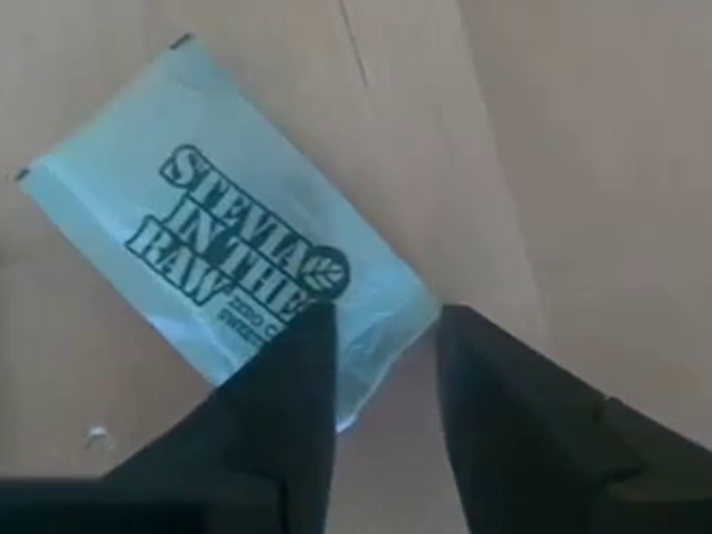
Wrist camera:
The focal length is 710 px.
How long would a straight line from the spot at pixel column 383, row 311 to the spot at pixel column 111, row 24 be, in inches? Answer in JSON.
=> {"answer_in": 2.4}
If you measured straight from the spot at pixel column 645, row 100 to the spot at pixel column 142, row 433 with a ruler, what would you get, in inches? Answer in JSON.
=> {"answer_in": 3.7}
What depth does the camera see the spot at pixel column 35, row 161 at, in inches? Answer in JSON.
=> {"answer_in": 4.1}
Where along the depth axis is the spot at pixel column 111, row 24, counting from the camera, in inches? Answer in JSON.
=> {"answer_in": 4.2}
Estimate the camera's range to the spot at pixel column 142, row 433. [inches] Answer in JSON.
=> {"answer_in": 4.2}
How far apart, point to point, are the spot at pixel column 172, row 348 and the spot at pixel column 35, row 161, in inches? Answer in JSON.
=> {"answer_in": 1.4}
